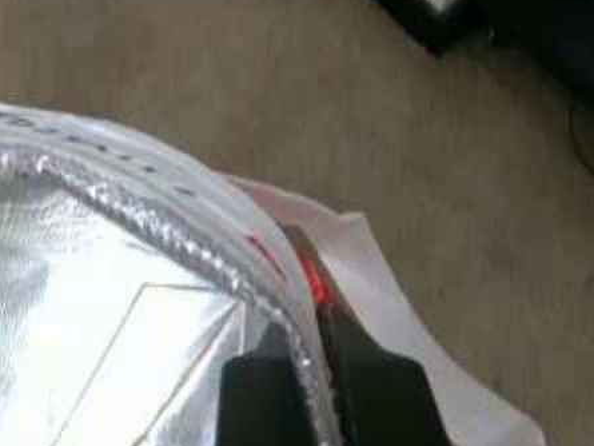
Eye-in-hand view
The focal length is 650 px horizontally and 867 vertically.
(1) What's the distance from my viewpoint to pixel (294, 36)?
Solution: Somewhere near 38.7 in.
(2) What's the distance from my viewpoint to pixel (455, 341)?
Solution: Somewhere near 29.9 in.
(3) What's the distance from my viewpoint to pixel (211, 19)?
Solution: Somewhere near 38.7 in.
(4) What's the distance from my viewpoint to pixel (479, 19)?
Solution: Somewhere near 40.6 in.
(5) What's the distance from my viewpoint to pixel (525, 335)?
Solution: Somewhere near 30.7 in.
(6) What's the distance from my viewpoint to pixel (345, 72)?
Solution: Somewhere near 37.7 in.
